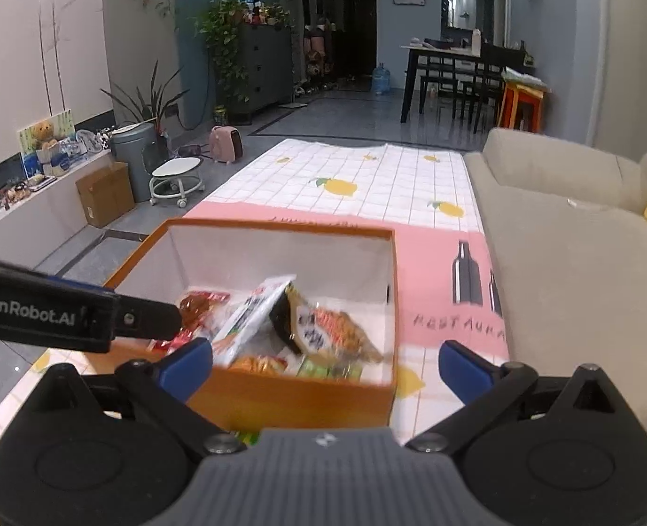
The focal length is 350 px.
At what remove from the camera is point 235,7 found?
7.910 feet

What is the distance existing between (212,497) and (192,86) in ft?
10.305

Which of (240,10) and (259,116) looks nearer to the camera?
(240,10)

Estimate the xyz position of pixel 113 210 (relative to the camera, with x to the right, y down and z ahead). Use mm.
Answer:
(-1080, -267, 1570)

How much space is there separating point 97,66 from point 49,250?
3.781 feet

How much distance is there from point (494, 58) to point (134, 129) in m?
2.829

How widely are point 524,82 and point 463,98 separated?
132.1 cm

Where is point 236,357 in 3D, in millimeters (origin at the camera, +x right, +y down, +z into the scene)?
(-86, 93, 331)

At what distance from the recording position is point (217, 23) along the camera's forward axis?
2377 millimetres

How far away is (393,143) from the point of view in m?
2.537

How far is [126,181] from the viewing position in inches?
62.72

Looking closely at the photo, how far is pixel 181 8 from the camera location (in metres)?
2.081

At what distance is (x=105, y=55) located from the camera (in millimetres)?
1596

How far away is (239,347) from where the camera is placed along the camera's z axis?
333 mm

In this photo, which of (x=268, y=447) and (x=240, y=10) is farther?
(x=240, y=10)

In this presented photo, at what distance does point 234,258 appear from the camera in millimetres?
453

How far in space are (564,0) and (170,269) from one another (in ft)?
9.704

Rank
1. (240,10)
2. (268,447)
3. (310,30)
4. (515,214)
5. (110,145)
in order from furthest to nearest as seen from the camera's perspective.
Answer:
(310,30), (240,10), (110,145), (515,214), (268,447)

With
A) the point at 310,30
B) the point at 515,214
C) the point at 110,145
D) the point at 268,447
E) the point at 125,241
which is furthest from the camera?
the point at 310,30

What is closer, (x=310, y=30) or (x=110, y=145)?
(x=110, y=145)

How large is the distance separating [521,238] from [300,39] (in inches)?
197.09

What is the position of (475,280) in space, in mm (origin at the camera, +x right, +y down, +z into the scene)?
(226, 27, 491)

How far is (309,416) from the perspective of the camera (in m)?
0.259
